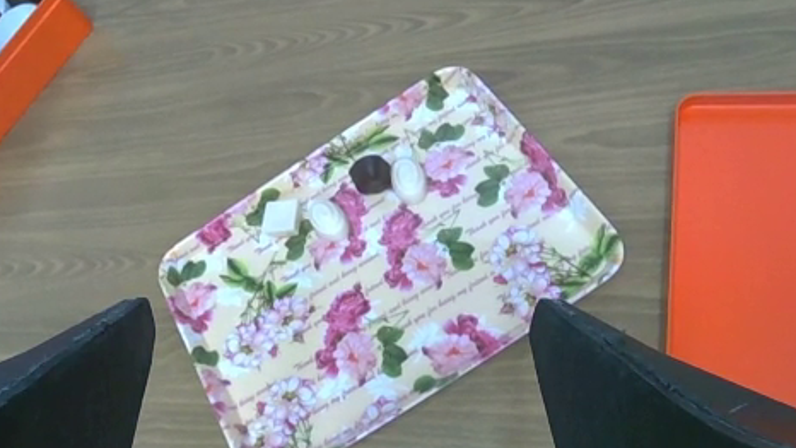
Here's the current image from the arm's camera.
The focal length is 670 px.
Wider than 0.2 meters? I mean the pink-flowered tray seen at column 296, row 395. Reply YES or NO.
YES
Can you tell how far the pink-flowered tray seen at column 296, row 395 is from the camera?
about 47.3 centimeters
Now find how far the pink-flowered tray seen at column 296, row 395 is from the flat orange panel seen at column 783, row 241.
about 33.0 centimeters
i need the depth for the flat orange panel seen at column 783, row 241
about 41.1 centimeters
